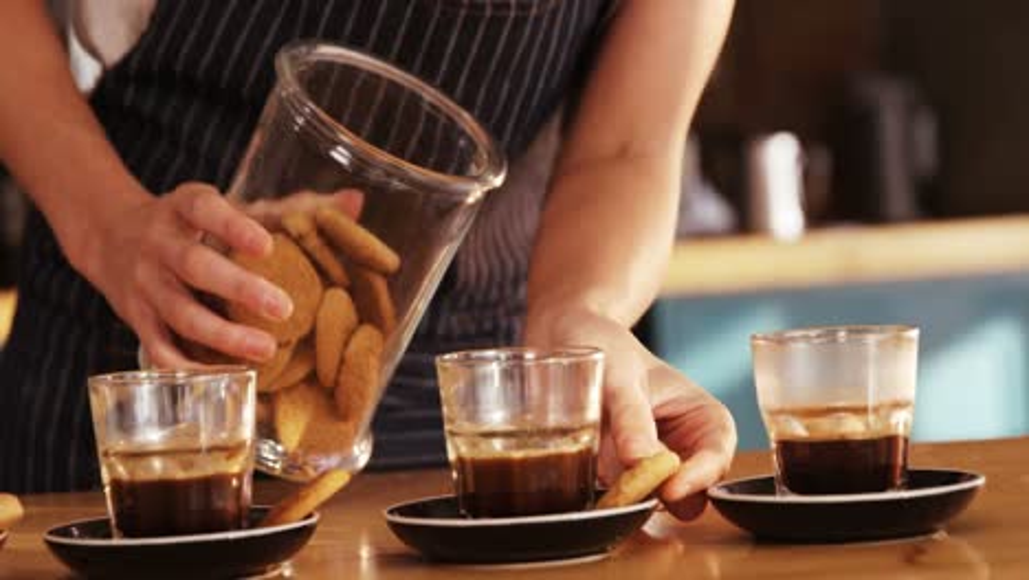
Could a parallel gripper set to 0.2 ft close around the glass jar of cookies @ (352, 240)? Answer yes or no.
no
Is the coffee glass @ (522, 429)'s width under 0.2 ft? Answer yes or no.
no
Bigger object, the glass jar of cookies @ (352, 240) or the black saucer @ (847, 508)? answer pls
the glass jar of cookies
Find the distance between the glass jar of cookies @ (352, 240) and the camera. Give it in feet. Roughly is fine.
6 ft
